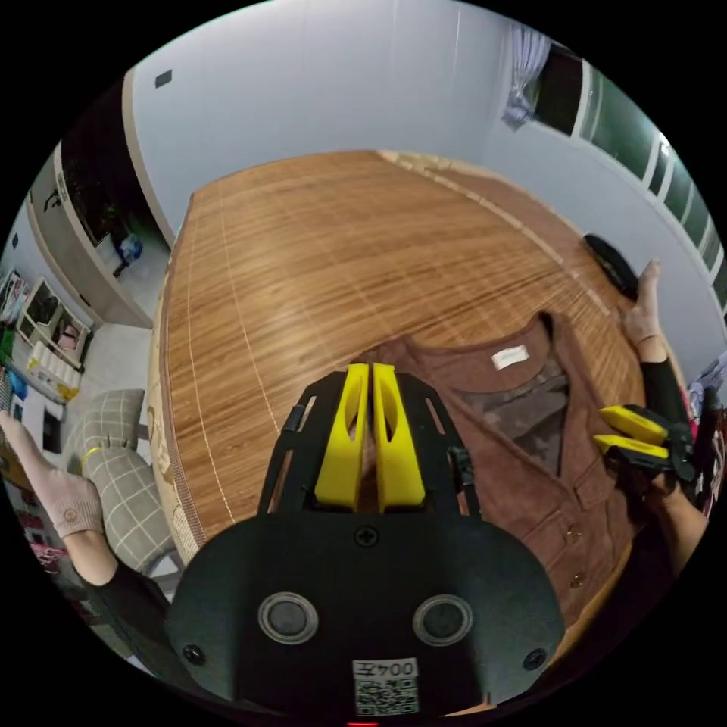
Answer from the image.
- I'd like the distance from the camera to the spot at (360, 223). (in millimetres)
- 330 mm
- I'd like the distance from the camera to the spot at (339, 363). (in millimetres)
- 203 mm
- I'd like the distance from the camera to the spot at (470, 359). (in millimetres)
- 214 mm
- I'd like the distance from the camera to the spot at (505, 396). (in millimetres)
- 197 mm
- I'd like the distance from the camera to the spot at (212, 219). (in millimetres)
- 350 mm
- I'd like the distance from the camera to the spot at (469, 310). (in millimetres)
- 250 mm
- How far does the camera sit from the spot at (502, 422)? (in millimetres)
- 182 mm
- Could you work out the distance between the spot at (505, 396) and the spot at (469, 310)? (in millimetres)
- 118 mm
